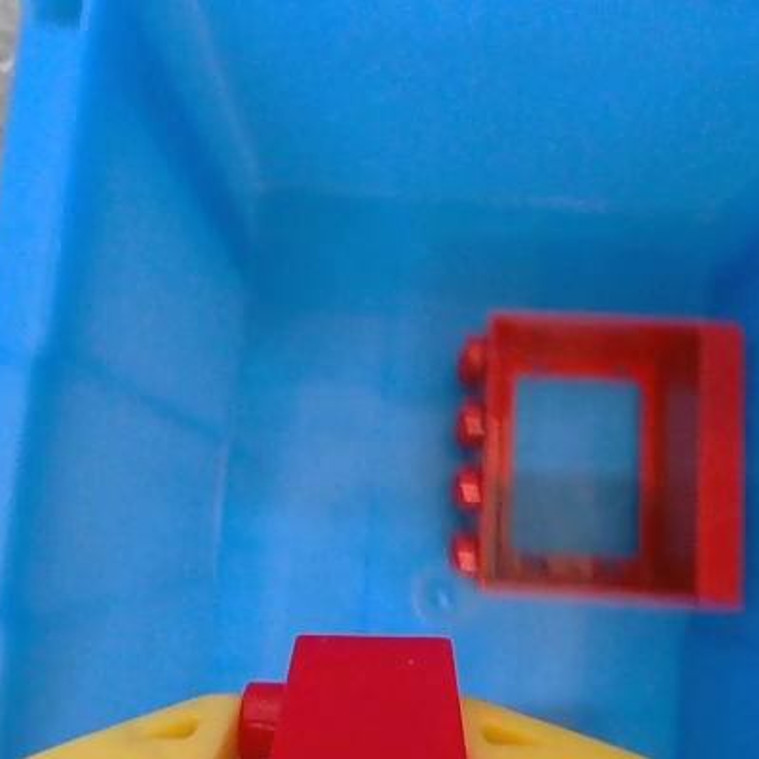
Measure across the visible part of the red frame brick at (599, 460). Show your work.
True span ≈ 5.7 cm
Endpoints: (484, 457), (743, 465)
Apparent span = √((743 − 484)² + (465 − 457)²) = 259 px
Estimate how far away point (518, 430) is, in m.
0.199
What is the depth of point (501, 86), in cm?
15.9
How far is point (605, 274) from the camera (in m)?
0.202
